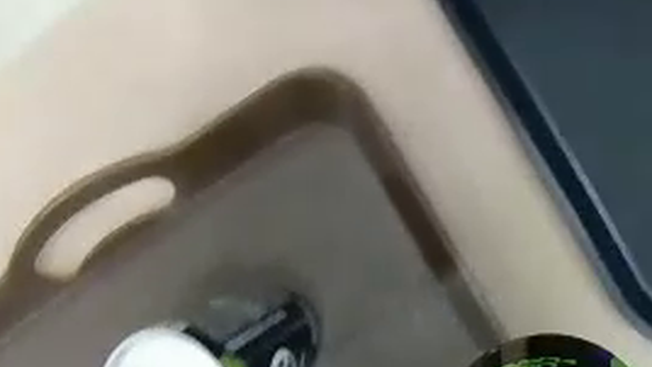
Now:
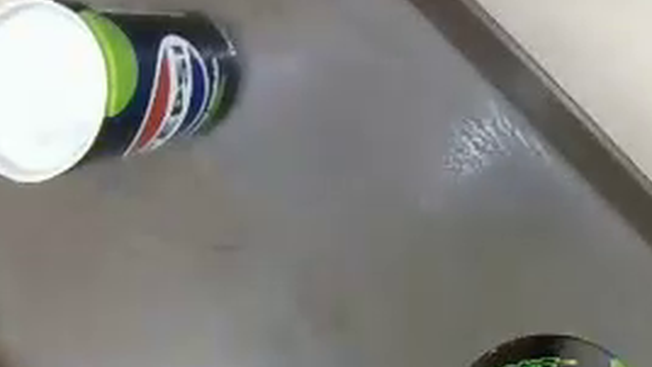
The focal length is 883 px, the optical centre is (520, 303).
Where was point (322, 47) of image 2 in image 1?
[388, 349]
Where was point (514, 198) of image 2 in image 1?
out of view
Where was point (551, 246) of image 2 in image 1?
out of view
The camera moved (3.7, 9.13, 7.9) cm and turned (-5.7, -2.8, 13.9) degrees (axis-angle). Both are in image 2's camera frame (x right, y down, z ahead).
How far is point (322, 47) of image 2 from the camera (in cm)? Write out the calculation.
Match in image 1: (388, 349)
Lens distortion: too large to triangulate
Estimated depth ≈ 32.5 cm
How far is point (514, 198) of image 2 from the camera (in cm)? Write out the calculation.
Match in image 1: out of view, so can't triangulate
Estimated depth ≈ 34.0 cm
